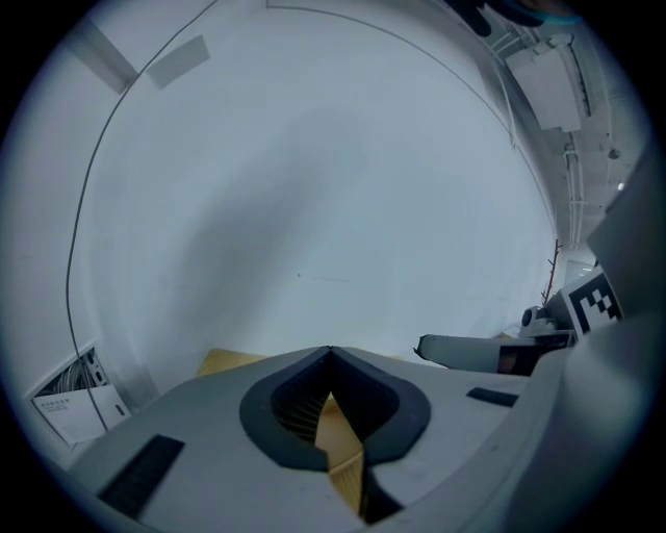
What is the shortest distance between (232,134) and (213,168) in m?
0.093

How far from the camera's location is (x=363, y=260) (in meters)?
0.395

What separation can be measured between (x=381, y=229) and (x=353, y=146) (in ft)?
0.750

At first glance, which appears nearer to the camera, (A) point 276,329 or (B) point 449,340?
(B) point 449,340

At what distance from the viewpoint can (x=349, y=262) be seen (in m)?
0.387

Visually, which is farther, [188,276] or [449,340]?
[188,276]

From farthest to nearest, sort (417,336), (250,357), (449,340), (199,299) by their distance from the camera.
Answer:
1. (417,336)
2. (250,357)
3. (199,299)
4. (449,340)

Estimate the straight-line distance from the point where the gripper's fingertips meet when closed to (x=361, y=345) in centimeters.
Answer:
38.4

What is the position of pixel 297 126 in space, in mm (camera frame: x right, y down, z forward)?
(-87, -342, 300)

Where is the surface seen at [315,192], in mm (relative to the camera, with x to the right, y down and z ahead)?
(-39, -174, 340)

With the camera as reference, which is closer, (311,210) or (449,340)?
(449,340)

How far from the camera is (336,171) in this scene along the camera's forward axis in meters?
0.343

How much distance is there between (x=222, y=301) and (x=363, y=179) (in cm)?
46.0

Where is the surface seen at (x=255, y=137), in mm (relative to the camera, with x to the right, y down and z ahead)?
(-181, -303, 283)

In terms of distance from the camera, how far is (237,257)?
0.324 meters

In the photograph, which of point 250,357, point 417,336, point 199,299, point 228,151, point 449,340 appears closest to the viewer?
point 449,340

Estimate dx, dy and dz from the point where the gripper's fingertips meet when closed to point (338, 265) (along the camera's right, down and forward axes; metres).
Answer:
(0.006, -0.057, 0.272)

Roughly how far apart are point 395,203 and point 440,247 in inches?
8.65

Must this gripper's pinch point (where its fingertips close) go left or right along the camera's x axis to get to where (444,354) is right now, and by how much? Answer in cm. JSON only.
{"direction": "right", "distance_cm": 9.5}

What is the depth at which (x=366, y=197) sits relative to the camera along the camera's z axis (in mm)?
370

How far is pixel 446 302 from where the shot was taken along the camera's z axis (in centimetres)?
50.3

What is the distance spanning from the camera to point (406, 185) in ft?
1.282

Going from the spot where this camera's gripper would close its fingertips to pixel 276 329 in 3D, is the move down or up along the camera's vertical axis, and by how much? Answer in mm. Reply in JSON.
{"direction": "down", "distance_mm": 105}

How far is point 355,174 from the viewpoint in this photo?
35.4 cm

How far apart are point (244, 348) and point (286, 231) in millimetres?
326

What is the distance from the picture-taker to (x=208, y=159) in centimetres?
26.6

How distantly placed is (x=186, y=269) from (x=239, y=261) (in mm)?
142
